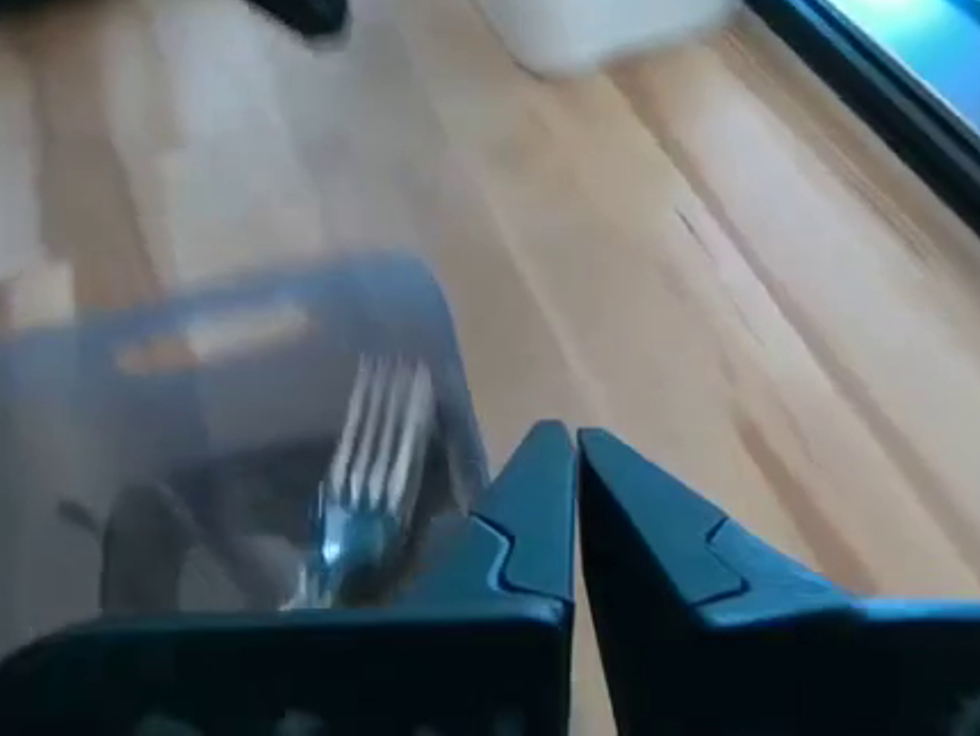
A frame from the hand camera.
### Set the gripper width for the fork: how wide is it (mm)?
32

### What distance is the fork from the camera at (mm)?
247

